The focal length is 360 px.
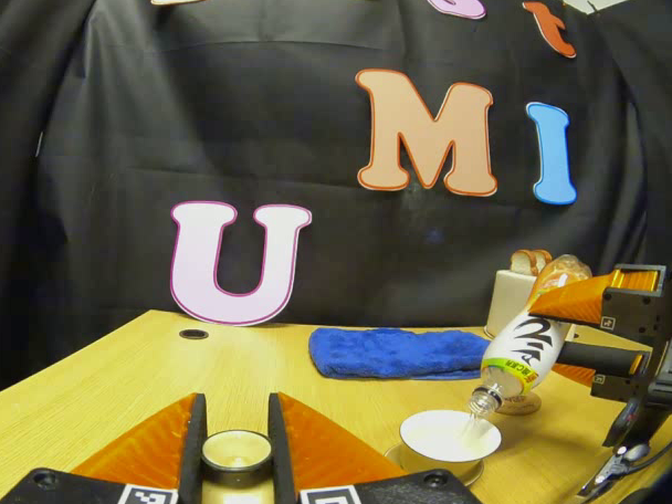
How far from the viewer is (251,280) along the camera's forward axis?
750mm

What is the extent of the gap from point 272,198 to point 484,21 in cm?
89.6

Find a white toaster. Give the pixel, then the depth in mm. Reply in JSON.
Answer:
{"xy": [512, 296], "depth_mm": 668}

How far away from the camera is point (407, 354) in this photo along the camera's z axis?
1.743 ft

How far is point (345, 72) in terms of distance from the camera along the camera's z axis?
0.737 m

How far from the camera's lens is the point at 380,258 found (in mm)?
779

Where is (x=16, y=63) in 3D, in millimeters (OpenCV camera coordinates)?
(-552, -406, 354)

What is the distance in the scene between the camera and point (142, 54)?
65.6 centimetres

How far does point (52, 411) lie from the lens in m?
0.227

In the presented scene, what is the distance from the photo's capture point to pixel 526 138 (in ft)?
2.612

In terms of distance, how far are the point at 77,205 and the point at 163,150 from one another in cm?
24.0

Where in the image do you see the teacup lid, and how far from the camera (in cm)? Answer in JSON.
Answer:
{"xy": [237, 495], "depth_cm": 7.3}

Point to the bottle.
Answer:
(522, 353)

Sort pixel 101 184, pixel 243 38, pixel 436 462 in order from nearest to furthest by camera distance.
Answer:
1. pixel 436 462
2. pixel 101 184
3. pixel 243 38

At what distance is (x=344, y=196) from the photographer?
758mm

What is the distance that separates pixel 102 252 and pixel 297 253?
42.5cm

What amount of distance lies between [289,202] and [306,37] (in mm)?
484

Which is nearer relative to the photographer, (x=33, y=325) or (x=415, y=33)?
(x=33, y=325)

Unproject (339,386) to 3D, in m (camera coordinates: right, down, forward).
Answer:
(0.014, 0.205, 0.451)

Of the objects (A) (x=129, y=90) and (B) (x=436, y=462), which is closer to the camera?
(B) (x=436, y=462)
